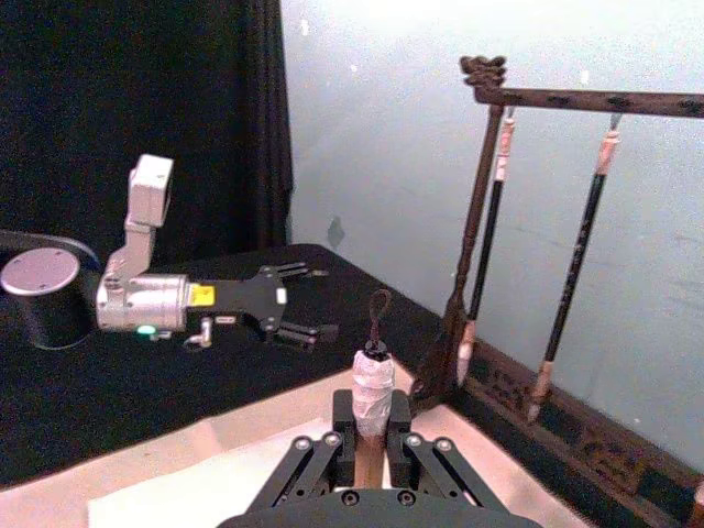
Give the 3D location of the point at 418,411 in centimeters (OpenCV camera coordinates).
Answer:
(7.7, 16.5, 48.4)

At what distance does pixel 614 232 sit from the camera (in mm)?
460

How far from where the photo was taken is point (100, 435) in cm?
43.5

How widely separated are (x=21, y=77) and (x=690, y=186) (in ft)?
3.304

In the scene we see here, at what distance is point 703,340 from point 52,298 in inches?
23.49

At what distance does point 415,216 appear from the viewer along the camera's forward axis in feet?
2.353

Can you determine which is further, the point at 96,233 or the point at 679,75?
the point at 96,233

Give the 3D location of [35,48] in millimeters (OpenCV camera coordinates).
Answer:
(-558, -383, 763)

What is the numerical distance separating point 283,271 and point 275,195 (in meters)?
0.610

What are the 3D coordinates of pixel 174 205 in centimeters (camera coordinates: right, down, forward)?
(-39.6, -13.4, 97.5)

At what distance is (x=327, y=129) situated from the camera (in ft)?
2.896

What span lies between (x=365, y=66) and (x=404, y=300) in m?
0.410

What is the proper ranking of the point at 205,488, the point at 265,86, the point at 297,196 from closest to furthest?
the point at 205,488 → the point at 265,86 → the point at 297,196

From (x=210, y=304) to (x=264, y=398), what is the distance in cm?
14.2

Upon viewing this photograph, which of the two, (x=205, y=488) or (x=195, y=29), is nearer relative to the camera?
(x=205, y=488)

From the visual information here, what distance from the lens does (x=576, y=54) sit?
1.498 feet

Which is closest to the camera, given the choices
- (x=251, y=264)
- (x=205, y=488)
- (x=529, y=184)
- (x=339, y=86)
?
(x=205, y=488)

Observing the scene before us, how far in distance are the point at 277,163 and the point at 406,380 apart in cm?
66.1

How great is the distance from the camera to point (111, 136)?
0.867 m

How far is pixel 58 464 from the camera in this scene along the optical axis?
40.0 cm

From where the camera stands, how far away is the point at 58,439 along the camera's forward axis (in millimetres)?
428

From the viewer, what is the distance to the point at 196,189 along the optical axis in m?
0.989

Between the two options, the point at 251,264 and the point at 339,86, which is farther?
the point at 251,264
